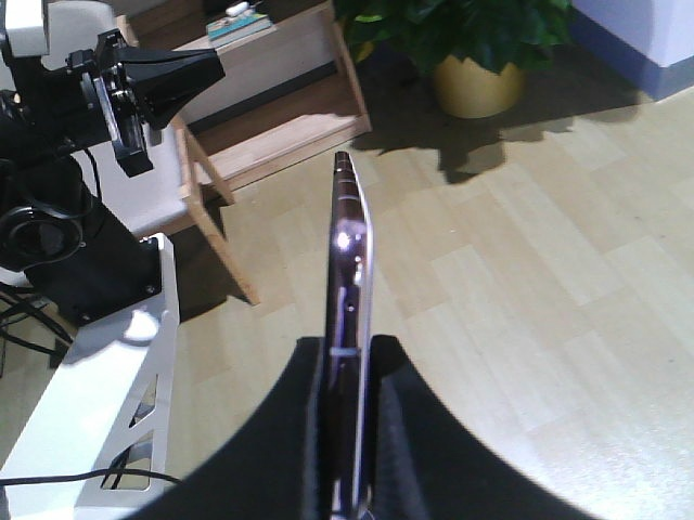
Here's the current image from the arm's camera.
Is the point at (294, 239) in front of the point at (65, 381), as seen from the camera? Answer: No
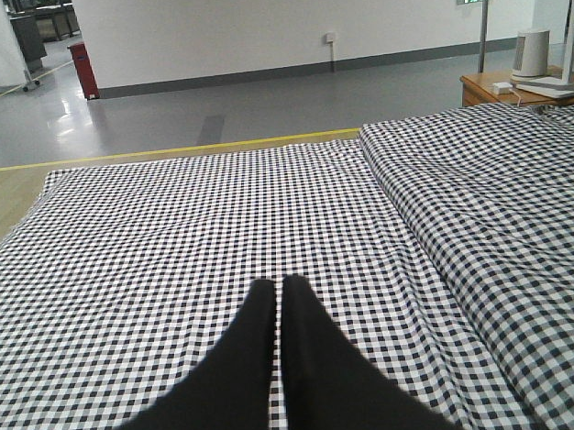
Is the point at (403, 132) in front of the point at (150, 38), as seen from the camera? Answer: Yes
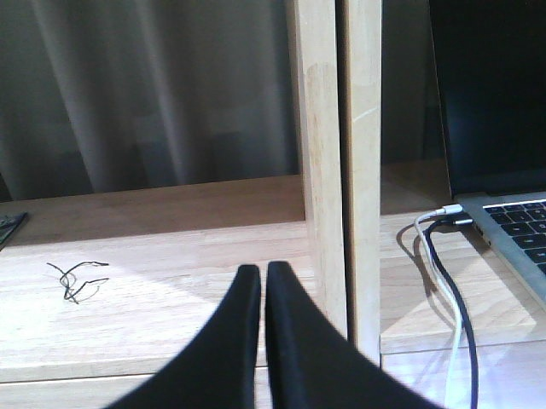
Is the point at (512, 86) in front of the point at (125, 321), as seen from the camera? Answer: No
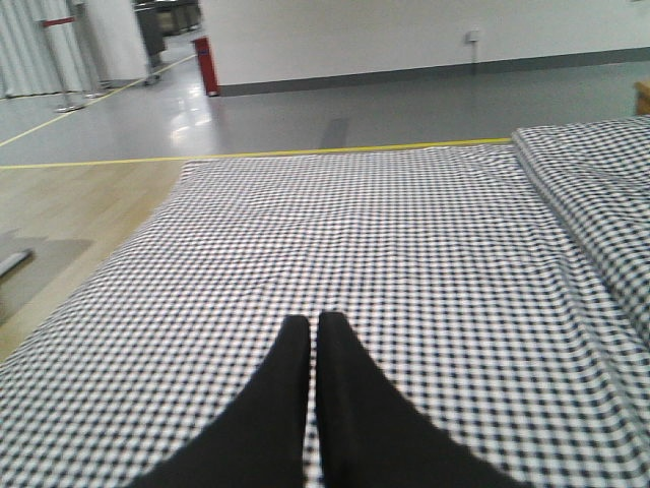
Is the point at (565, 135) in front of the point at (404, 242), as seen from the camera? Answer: No
